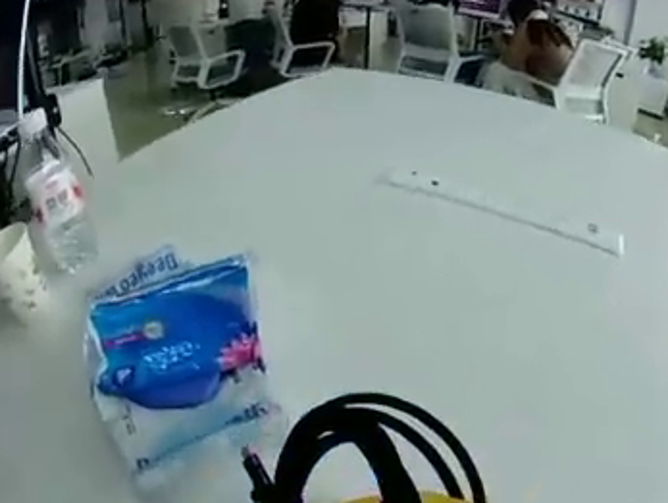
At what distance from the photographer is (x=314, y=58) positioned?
2698 mm

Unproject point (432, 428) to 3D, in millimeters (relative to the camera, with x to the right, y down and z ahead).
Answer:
(56, 102, 214)

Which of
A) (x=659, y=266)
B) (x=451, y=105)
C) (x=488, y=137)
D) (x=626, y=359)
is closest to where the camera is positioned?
(x=626, y=359)

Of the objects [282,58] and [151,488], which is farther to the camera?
[282,58]

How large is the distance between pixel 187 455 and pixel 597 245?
0.420 metres

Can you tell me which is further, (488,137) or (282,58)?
(282,58)

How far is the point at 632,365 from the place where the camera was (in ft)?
0.794

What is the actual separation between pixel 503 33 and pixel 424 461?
2706 mm

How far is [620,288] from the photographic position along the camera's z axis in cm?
31.4

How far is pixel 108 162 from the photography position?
6.079ft

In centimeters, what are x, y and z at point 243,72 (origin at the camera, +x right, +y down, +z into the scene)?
(-74.9, -144.4, 299.0)

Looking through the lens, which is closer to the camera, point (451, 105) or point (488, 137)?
point (488, 137)

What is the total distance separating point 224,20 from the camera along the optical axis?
326.1 centimetres

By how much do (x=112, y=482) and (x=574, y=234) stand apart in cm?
47.3

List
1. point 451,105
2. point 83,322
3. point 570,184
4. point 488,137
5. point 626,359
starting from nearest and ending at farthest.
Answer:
point 626,359 < point 83,322 < point 570,184 < point 488,137 < point 451,105

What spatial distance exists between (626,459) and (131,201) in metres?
0.582

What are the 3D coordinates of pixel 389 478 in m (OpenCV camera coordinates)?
(0.016, 0.070, 0.112)

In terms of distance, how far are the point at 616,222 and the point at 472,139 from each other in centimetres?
26.7

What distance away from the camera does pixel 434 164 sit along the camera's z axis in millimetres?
517

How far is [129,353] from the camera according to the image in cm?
25.9

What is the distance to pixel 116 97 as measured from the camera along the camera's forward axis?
413.2cm

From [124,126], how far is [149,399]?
3.863m

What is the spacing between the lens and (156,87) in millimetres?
4125
